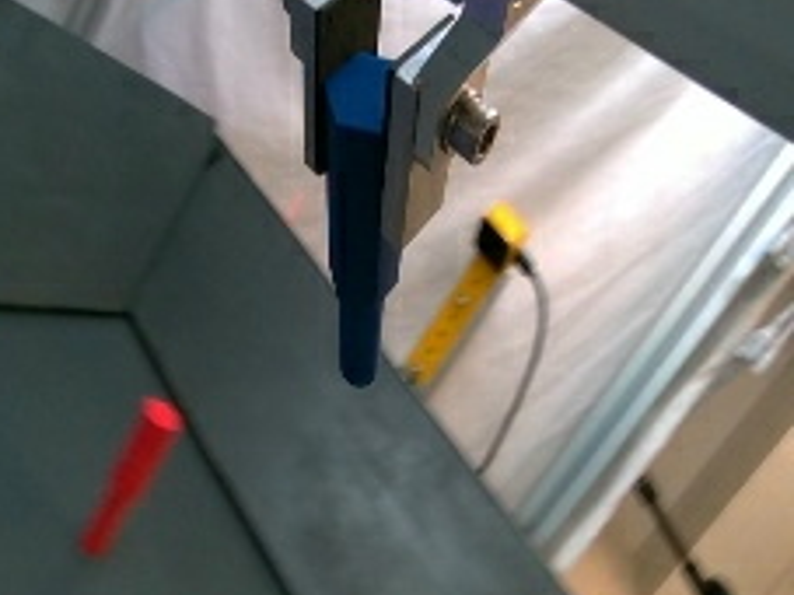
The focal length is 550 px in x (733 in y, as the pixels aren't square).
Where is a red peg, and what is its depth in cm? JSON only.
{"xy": [159, 428], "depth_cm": 35.5}
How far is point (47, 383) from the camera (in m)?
0.461
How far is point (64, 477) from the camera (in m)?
0.410
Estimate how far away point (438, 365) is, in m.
0.633
